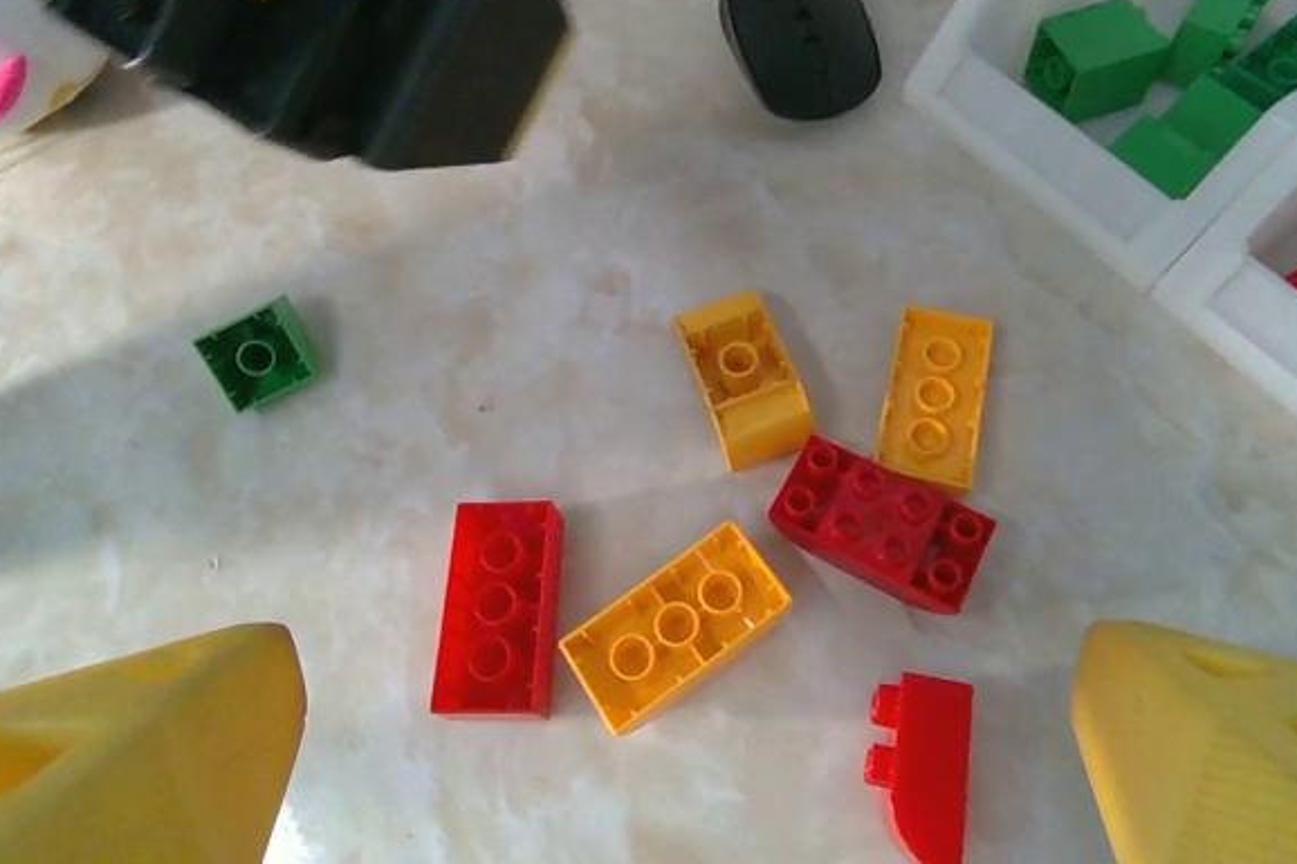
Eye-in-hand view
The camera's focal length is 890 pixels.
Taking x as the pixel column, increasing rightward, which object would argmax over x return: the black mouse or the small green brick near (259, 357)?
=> the black mouse
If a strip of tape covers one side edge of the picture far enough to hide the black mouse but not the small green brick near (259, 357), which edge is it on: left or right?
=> right
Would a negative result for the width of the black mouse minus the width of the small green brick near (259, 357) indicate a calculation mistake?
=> yes
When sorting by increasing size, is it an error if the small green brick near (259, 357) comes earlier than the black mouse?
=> no
